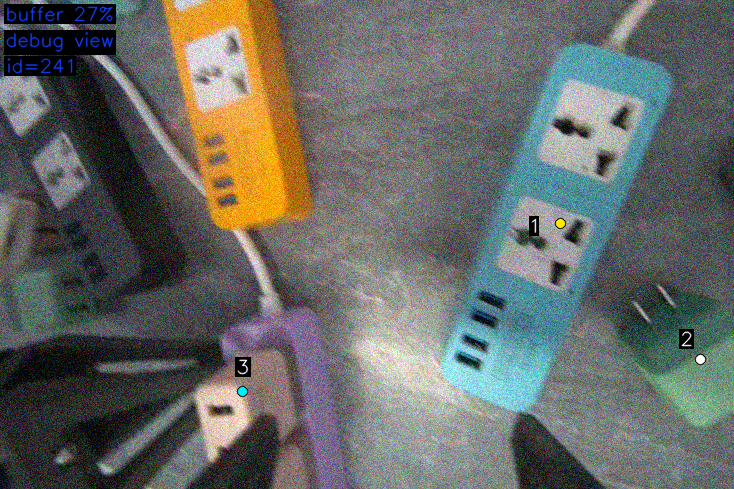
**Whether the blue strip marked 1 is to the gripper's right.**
Yes.

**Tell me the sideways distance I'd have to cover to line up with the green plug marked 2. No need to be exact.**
0.14 m right.

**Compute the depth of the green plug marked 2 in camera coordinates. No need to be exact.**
~0.14 m.

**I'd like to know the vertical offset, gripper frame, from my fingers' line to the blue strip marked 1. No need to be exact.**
0.04 m up.

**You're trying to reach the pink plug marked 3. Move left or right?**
Left.

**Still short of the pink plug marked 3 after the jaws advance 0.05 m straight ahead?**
No.

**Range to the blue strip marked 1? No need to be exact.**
~0.14 m.

